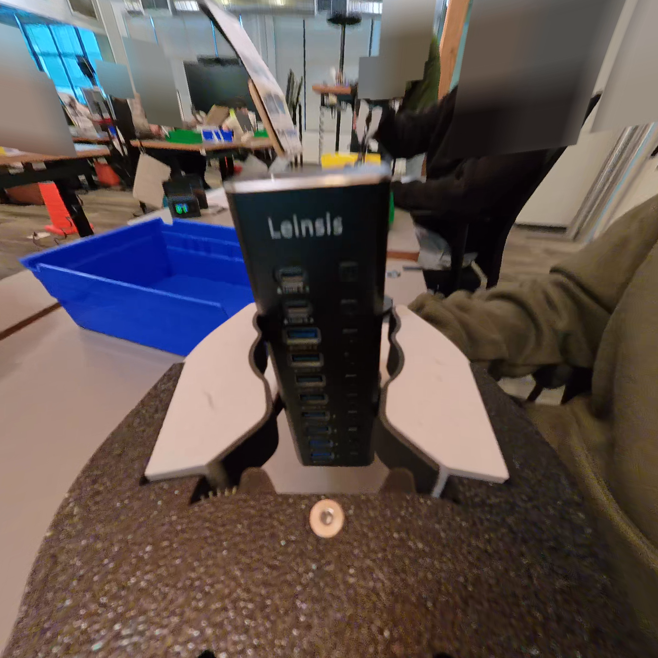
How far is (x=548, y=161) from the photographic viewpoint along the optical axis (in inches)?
29.54

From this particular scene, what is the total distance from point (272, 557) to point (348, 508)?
1.5 cm

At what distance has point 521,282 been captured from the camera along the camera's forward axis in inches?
13.47

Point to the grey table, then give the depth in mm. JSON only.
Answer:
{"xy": [53, 391], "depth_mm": 300}

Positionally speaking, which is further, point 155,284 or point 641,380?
point 155,284

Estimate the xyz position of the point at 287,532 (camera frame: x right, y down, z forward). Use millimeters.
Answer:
(-7, 35, 47)

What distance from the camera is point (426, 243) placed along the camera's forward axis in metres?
1.046

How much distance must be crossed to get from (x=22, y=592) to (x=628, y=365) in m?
0.456

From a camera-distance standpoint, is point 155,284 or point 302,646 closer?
point 302,646

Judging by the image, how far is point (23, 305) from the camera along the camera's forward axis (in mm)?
430

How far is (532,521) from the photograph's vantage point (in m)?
0.052

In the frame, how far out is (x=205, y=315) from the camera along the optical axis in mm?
278

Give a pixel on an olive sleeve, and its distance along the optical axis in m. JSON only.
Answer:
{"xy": [534, 320], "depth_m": 0.311}

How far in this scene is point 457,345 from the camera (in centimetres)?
29.4

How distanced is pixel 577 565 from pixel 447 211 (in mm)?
1005

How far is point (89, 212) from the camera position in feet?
10.750

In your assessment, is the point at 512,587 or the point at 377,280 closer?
the point at 512,587

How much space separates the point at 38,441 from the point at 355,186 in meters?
0.356

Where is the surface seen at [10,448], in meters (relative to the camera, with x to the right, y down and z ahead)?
(-0.286, 0.107, 0.248)

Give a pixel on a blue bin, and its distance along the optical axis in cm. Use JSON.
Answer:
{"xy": [142, 292], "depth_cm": 28.4}

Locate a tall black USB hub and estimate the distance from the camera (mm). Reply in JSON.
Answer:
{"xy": [356, 249], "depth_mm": 93}
